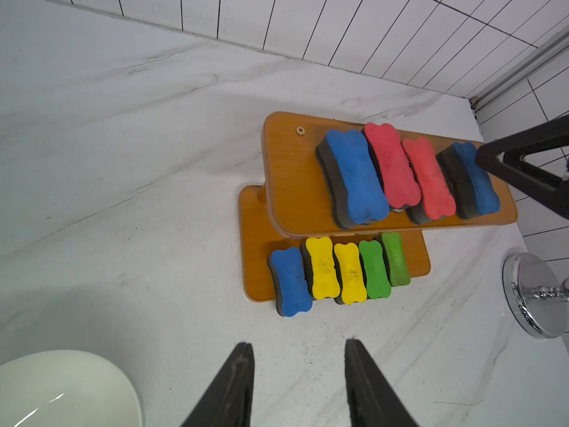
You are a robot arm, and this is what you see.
Query: Out of the white bowl at (42, 388) and the point at (130, 196), which is closer in?
Result: The white bowl at (42, 388)
Query: Estimate the distance between the camera and the orange two-tier shelf at (290, 177). I need it in centimeters. Round it.
Result: Approximately 18 centimetres
Query: Is the distance from the camera to the point at (201, 24) greater than the distance to the point at (248, 374)?
Result: Yes
